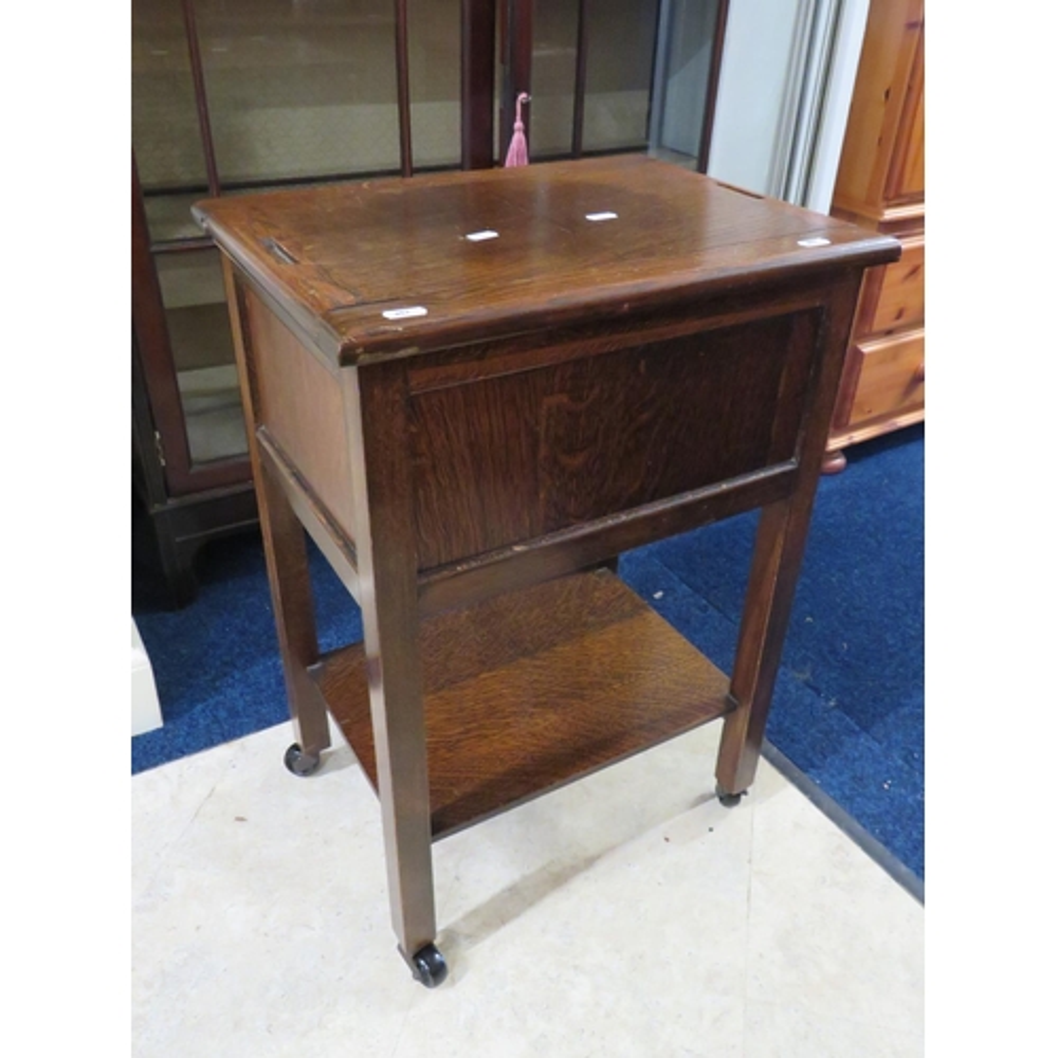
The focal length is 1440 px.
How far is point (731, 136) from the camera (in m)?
1.896
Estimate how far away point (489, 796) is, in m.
1.351
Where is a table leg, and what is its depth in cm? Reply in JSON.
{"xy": [394, 652], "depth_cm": 116.8}
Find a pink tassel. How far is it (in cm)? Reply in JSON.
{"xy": [519, 138], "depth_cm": 166.9}
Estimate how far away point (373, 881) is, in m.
1.467
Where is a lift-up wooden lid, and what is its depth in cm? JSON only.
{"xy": [513, 250], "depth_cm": 116.7}
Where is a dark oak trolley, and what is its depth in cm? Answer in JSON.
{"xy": [527, 462], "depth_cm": 115.2}
